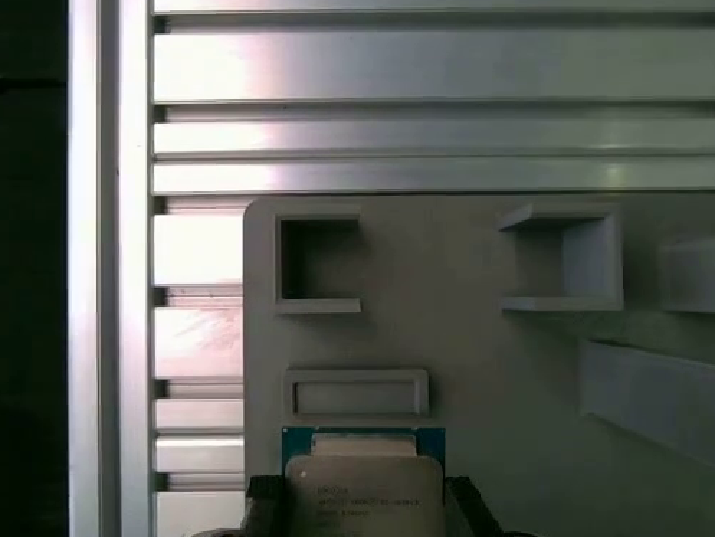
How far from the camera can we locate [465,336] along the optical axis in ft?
0.795

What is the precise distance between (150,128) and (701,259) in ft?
0.755

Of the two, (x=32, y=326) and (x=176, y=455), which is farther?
(x=32, y=326)

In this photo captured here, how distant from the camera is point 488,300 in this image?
24.3 cm

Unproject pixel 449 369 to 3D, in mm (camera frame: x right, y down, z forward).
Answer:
(38, 42, 241)

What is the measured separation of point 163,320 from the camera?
9.58 inches

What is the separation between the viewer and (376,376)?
23.0 cm

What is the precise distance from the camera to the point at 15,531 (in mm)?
1026

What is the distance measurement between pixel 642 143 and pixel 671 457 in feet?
0.445

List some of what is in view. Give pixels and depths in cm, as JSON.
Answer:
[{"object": "cpu", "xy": [360, 523], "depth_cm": 15.1}, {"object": "small rectangular pocket wall", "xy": [356, 393], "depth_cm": 23.0}]

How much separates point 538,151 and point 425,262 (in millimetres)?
71

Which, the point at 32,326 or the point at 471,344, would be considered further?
the point at 32,326

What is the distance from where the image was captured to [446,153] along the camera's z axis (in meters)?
0.252

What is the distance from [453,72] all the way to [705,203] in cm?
12.2

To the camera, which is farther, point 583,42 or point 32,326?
point 32,326

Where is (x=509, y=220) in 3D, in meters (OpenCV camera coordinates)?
(0.061, -0.019, 0.231)

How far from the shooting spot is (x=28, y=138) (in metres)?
1.065

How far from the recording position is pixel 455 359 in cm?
24.2
